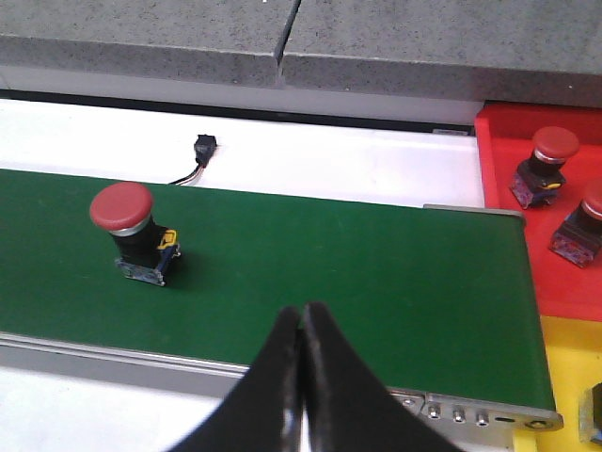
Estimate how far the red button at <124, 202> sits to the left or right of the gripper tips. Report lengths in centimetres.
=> Left by 11.3 cm
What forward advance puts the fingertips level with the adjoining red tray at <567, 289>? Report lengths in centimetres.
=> Roughly 25.1 cm
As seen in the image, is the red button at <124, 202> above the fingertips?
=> Yes
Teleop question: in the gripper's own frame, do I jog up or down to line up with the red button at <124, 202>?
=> Down
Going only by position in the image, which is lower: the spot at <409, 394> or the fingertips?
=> The spot at <409, 394>
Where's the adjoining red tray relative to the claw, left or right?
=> Right
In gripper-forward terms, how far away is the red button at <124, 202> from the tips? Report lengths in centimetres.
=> Roughly 17.7 cm
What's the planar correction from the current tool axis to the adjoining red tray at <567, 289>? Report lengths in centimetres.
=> Right by 22.2 cm, then down by 12.6 cm
